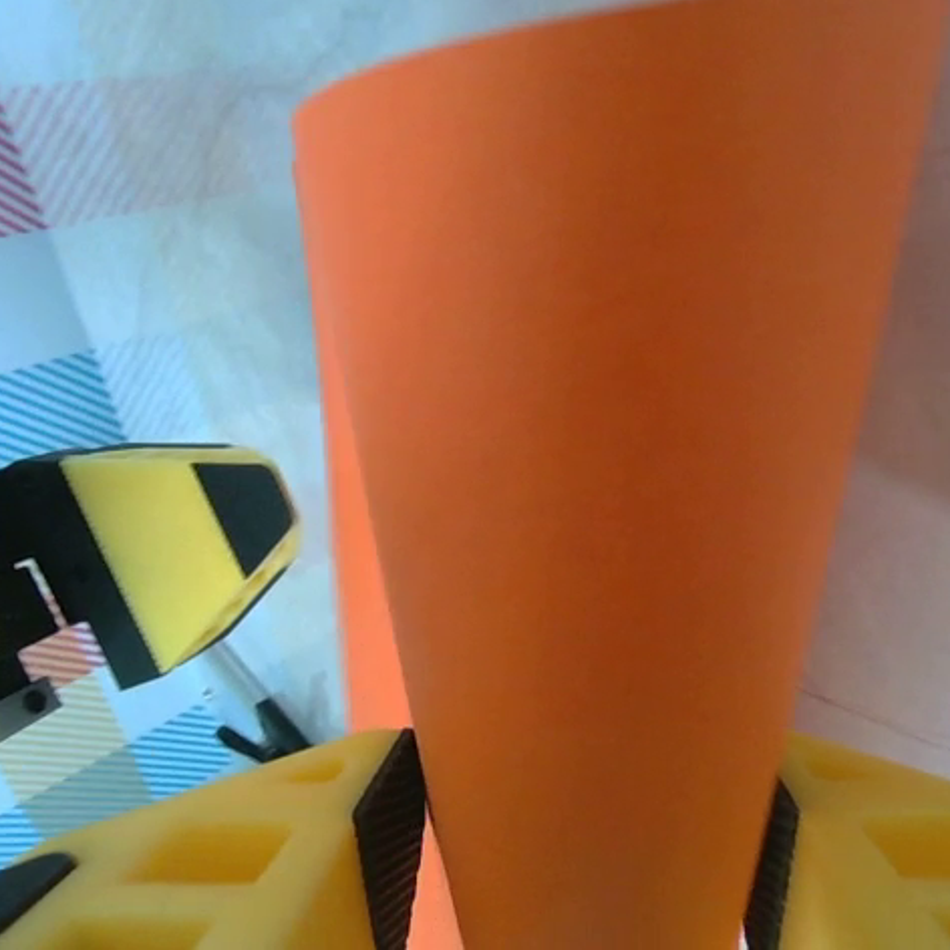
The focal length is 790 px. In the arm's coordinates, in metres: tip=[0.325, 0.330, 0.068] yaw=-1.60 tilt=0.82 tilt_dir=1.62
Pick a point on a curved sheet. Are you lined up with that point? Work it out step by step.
Curved sheet: pixel (610, 447)
Going straight down, the gripper lands at: (830, 565)
Error right in the image ≈ 0.012 m, after correcting for the viewing angle (in raw pixels, the point is left of the landing spot)
Error up in the image ≈ 0.050 m
Image right, in the arm's axes = (cos(yaw), sin(yaw)) = (cos(-1.60), sin(-1.60)) = (-0.029, -1.000)
Image up, in the arm's axes = (-sin(yaw), cos(yaw)) = (1.000, -0.029)
Move = error right × image right + error up × image up = 0.012 × (-0.029, -1.000) + 0.050 × (1.000, -0.029) = (0.050, -0.013) m
Goal = tip + move = (0.325, 0.330) + (0.050, -0.013) = (0.375, 0.317) m
Distance to move = √(0.050² + (-0.013)²) = 0.052 m
Lined up (within 0.02 m)? 0.052 ≥ 0.02, so no
